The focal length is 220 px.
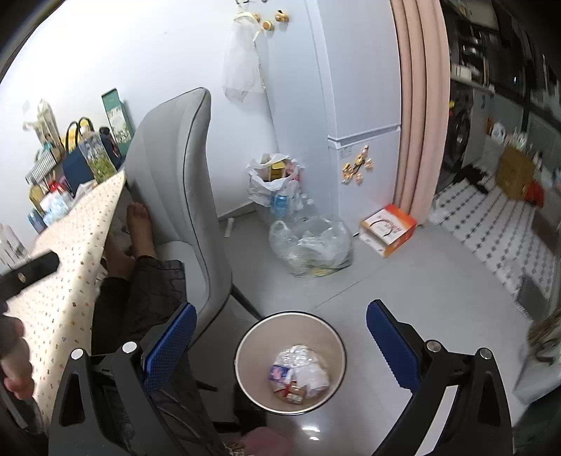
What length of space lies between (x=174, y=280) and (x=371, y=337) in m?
0.752

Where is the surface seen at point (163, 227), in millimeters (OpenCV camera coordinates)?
(-406, -46, 674)

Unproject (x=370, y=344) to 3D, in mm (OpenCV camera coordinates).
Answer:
(361, 416, 735)

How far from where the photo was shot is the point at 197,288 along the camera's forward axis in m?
0.545

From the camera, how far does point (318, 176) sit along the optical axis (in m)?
0.957

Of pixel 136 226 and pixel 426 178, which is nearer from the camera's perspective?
pixel 136 226

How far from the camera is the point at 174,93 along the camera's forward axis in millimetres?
779

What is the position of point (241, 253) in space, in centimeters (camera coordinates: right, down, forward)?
(-22.1, 7.4, 120.1)

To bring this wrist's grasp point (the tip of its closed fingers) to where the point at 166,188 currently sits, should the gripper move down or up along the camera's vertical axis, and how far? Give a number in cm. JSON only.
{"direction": "up", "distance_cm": 19.4}

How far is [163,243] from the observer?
0.702 meters

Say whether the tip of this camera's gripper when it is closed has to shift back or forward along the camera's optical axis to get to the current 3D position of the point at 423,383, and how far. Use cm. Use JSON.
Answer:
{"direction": "back", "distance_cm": 8.3}

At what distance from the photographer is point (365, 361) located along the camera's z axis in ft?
2.273

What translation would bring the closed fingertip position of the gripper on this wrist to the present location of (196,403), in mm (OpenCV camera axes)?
(-158, 267, 163)

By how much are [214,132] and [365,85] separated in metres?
0.781

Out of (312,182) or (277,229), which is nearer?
(277,229)

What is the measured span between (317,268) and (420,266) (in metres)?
0.541

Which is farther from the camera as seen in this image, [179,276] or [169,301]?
[179,276]

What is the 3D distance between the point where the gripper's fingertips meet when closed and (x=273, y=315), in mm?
374

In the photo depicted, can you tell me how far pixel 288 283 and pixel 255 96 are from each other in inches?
39.13

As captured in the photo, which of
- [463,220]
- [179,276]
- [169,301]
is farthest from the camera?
[463,220]

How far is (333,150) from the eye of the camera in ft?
2.515

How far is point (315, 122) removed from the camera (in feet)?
2.500

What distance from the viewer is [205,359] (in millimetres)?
813

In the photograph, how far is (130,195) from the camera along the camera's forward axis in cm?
61.0

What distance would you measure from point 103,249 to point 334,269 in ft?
2.973

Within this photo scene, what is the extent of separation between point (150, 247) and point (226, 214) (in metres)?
0.782

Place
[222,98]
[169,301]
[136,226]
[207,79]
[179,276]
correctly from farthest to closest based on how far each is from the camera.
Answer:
[222,98]
[207,79]
[136,226]
[179,276]
[169,301]
